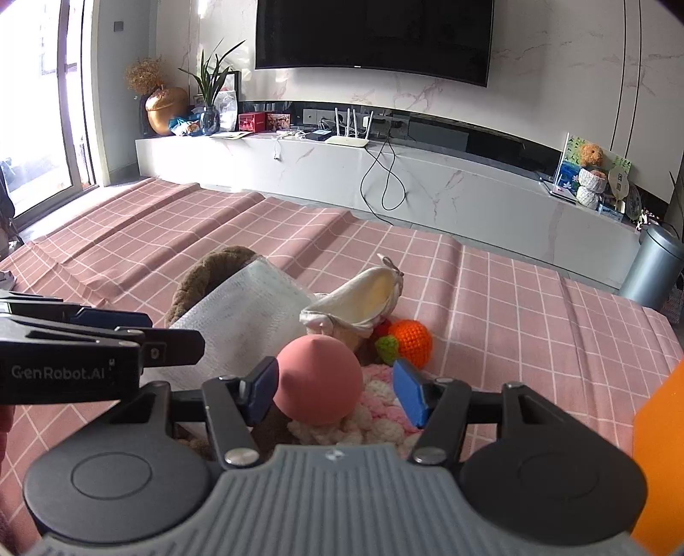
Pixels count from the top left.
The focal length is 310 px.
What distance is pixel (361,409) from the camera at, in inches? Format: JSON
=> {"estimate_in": 7.3}
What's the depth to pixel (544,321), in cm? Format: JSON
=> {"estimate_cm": 30.9}
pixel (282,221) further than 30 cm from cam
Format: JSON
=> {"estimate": true}
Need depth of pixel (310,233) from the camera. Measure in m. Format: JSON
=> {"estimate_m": 0.418}
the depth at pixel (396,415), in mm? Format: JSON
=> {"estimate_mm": 184}
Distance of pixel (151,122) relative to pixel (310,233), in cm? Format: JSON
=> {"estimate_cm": 203.9}
